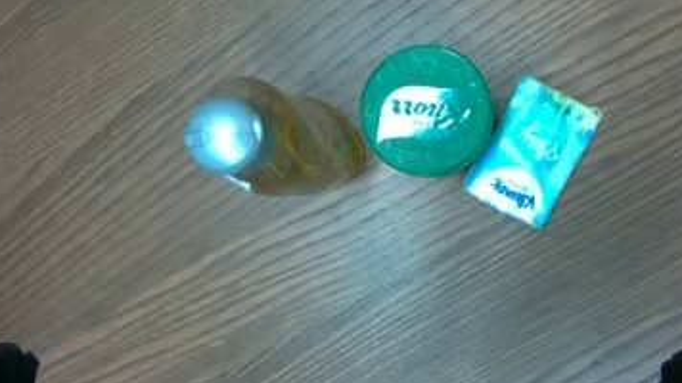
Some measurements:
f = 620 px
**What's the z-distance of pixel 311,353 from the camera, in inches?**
Roughly 16 in from the viewpoint.

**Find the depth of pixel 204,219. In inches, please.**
About 17 in from the camera.

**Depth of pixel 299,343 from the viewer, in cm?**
It's about 41 cm away.

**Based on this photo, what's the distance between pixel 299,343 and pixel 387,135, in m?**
0.17 m or so.

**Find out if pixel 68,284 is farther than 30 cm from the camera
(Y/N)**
Y

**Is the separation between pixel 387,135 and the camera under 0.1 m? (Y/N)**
N

